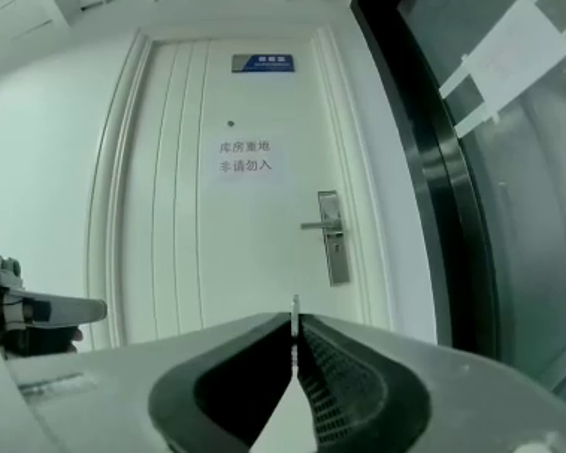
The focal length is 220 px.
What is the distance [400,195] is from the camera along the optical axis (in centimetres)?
78.5

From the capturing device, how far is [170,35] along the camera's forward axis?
82.1cm

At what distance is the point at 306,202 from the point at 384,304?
17.41 inches

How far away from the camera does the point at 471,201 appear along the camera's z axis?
0.642m

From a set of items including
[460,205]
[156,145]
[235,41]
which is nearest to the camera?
[460,205]

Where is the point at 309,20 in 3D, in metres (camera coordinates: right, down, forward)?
(0.129, -1.078, 0.891)

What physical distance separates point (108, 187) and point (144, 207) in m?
0.160

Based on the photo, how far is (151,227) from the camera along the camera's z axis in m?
0.744

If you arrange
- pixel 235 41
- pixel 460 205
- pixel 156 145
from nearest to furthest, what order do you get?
pixel 460 205 < pixel 156 145 < pixel 235 41

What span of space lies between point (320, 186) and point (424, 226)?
429 mm

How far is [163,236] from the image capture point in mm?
744

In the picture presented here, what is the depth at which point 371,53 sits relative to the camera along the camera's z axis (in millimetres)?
874

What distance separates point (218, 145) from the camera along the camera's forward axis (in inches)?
31.31

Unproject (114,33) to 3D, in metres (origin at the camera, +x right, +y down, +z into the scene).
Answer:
(-0.951, -1.004, 0.802)

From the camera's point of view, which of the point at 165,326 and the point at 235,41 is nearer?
the point at 165,326

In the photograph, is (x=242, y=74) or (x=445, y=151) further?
(x=242, y=74)

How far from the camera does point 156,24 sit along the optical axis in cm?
82.4

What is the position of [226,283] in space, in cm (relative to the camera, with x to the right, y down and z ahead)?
(-18.8, 19.0, 74.2)

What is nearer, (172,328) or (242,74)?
(172,328)

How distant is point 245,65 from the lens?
0.848m

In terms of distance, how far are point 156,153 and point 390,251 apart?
944 millimetres

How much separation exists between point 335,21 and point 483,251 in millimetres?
1307

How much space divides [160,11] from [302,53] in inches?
34.42
